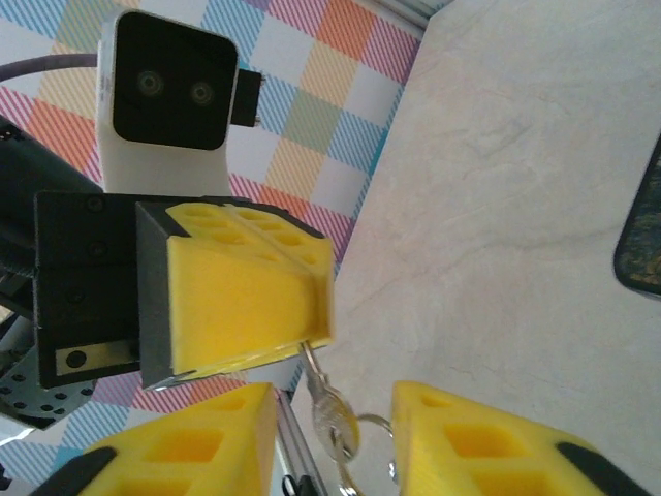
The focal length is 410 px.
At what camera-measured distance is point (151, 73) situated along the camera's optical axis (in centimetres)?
13.5

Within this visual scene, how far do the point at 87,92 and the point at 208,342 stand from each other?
25.73 inches

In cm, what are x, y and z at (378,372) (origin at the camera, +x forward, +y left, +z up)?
(48.6, -6.3, -14.8)

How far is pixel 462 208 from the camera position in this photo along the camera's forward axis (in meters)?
0.436

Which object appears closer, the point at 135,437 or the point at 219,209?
the point at 135,437

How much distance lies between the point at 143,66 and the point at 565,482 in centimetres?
15.2

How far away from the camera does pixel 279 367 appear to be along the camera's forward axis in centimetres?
76.3

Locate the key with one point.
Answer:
(328,419)

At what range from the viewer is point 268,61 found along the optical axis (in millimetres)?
669

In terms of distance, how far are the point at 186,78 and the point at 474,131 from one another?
0.393m

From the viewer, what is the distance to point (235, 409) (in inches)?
3.02

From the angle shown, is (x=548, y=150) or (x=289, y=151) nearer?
(x=548, y=150)

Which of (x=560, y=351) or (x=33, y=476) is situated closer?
(x=560, y=351)

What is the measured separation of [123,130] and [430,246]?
38.4 centimetres

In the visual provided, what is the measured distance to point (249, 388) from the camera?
0.087 meters

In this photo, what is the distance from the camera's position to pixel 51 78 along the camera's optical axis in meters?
0.585

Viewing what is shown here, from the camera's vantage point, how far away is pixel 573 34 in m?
0.364

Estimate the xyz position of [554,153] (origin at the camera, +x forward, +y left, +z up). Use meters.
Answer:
(0.343, -0.195, 0.082)
